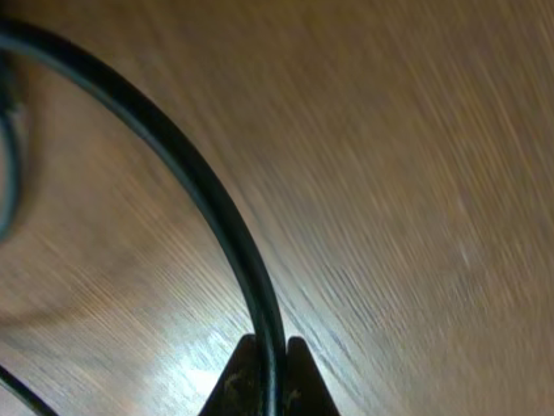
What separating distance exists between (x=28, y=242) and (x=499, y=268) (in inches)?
8.33

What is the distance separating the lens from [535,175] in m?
0.170

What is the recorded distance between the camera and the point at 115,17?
0.149 meters

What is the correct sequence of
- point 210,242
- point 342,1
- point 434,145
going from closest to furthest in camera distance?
point 342,1
point 434,145
point 210,242

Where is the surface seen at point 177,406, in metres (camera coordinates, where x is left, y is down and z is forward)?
(0.055, 0.109, 0.233)

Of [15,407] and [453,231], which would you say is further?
[15,407]

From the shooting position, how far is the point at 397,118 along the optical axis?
0.162m

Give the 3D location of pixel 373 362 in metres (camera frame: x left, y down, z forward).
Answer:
(-0.049, 0.079, 0.215)

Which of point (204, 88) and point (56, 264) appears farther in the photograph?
point (56, 264)

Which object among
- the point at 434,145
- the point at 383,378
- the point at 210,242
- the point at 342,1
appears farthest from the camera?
the point at 383,378

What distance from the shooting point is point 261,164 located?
0.171 metres

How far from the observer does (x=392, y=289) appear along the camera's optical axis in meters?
0.196

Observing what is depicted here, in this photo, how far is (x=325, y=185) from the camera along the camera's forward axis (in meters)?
0.174

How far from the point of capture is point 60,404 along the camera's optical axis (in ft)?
0.774

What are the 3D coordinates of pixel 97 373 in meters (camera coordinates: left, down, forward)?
(0.095, 0.087, 0.224)

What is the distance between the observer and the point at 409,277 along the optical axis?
19.2cm

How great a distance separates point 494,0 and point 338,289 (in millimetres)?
129

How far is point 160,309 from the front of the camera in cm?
20.4

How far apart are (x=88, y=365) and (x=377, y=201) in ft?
0.559

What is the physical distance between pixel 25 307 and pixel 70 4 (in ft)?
0.465

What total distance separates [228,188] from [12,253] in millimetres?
106

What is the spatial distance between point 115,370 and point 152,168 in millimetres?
118

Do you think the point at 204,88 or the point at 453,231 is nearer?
the point at 204,88
